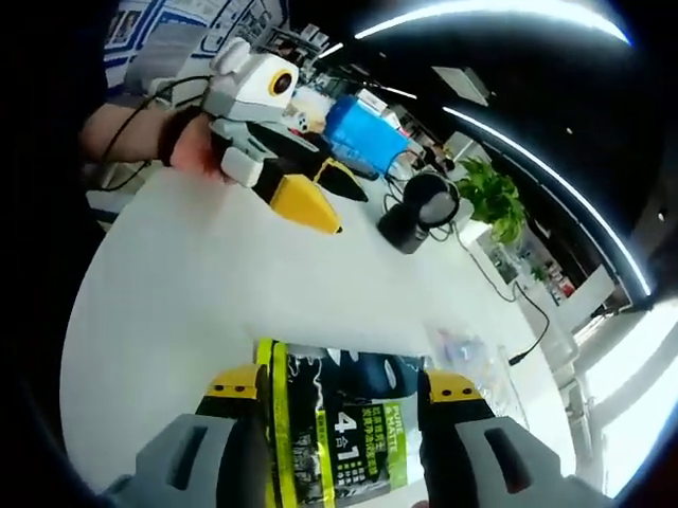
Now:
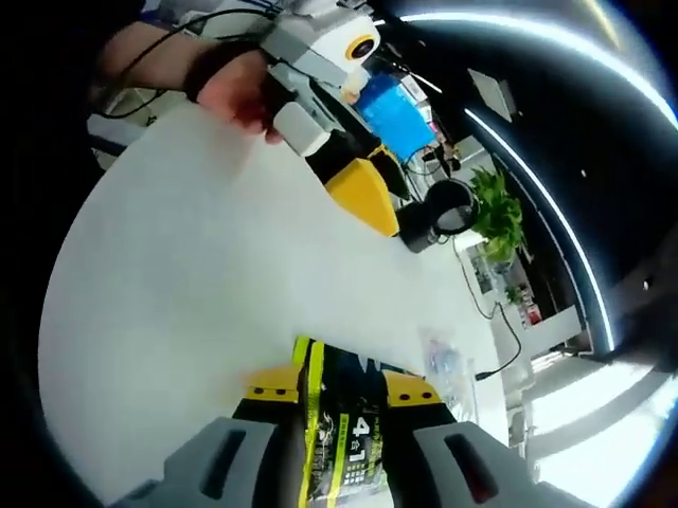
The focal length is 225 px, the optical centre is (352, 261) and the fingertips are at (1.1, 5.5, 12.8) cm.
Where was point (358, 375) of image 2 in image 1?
[330, 368]
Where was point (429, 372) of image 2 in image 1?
[442, 362]
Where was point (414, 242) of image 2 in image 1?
[406, 243]
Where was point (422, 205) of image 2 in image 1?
[400, 205]
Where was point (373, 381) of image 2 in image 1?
[352, 373]
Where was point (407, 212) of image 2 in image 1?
[390, 216]
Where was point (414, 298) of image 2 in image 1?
[413, 294]
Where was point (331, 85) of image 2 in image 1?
[272, 122]
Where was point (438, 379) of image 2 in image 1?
[454, 368]
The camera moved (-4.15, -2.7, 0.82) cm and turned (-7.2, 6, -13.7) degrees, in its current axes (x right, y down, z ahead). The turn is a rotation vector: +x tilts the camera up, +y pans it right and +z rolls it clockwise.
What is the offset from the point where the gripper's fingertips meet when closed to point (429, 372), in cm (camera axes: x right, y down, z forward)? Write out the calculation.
Match in image 1: (442, 362)
Lens distortion: too large to triangulate
Depth by eye ~ 24.2 cm
Right of the camera ~ 9.5 cm
Down from the camera ~ 13.7 cm
From the fingertips = (right, down, depth) - fingertips = (9.5, 13.7, 24.2) - (1.1, 5.5, 12.8) = (8.4, 8.2, 11.4) cm
Between the fingers? no
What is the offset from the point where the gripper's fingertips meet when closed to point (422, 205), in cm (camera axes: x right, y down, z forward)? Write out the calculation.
Match in image 1: (400, 205)
Lens distortion: small
With the camera's turn undone = (400, 205) rotated by (7.2, -6, 13.7) degrees = (393, 186)
Parallax in x = 393 - 422 = -29 px
Pixels from centre = 393 - 352 = 41 px
Depth = (focal length * move right - pixels from centre * move ahead) / parallax = (225 * (-4.15) - 41 * 0.82) / (-29) = (-933.75 - 33.62) / (-29) = -967.37 / (-29) = 33.4 cm
Right of the camera ~ 10.9 cm
Down from the camera ~ -8.7 cm
From the fingertips = (right, down, depth) - fingertips = (10.9, -8.7, 33.4) - (1.1, 5.5, 12.8) = (9.8, -14.2, 20.6) cm
Between the fingers? no
